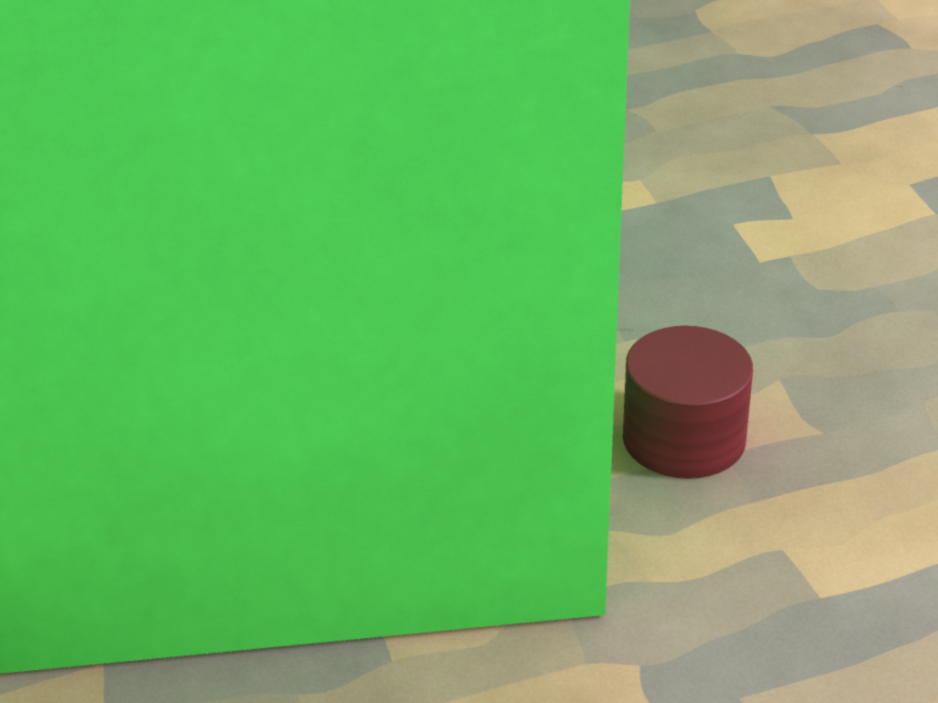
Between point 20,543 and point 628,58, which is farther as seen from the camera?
point 628,58

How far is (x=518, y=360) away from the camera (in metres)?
0.40

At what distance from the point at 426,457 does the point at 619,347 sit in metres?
0.13

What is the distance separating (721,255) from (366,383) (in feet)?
0.65

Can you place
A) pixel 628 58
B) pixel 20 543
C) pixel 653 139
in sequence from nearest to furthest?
pixel 20 543 < pixel 653 139 < pixel 628 58

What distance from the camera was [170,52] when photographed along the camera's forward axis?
1.140 feet

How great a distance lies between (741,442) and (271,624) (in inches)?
5.30

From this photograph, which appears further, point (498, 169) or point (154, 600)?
point (154, 600)

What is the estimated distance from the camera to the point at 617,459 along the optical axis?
0.50m

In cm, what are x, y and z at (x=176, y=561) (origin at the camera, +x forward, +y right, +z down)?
(42.6, -6.6, 4.7)

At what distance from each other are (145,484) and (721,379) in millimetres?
155

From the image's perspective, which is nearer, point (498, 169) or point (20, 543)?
point (498, 169)

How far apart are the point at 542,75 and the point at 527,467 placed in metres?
0.10

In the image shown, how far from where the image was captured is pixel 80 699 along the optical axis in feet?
1.43

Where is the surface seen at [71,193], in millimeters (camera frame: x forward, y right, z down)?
(363, -76, -30)

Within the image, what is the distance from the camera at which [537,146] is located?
1.211 ft

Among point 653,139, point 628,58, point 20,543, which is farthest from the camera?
point 628,58

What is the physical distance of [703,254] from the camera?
1.875 ft

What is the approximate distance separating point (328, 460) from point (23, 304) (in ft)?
0.25

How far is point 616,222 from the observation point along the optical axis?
1.255ft

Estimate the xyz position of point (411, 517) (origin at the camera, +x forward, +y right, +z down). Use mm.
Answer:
(426, -13, 38)

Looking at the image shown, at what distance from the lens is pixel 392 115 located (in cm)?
36.1

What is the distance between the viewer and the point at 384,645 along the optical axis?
0.45 meters
